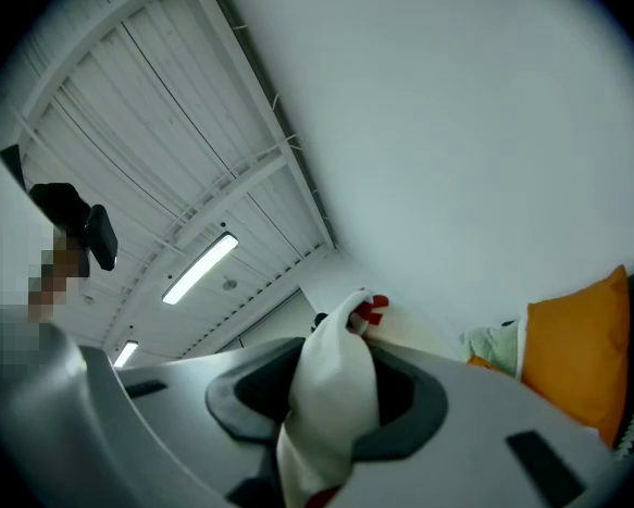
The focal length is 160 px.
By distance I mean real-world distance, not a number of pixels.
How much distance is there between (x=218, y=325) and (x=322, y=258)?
2.35 metres

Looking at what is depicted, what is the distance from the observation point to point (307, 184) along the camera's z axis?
1.71 metres

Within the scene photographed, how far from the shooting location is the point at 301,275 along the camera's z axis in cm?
277.8

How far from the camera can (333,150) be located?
0.95 metres

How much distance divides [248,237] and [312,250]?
3.872ft

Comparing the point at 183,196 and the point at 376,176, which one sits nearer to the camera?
the point at 376,176

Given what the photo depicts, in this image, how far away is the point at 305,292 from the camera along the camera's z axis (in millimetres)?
2653

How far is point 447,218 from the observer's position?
56.6 cm

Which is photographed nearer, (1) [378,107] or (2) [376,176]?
(1) [378,107]

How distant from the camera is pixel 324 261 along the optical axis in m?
2.78

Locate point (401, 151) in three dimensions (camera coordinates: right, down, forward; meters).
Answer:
(0.339, -0.420, 0.560)

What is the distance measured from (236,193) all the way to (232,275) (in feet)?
4.22

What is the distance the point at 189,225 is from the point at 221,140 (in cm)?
83.5

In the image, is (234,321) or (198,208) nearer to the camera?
(198,208)

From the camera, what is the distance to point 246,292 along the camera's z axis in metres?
2.62

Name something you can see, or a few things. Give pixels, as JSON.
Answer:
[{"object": "cloth", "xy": [326, 407]}]

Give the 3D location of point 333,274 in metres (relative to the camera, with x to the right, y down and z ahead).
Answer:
(0.262, 0.334, 2.630)

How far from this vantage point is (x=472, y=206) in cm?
43.3
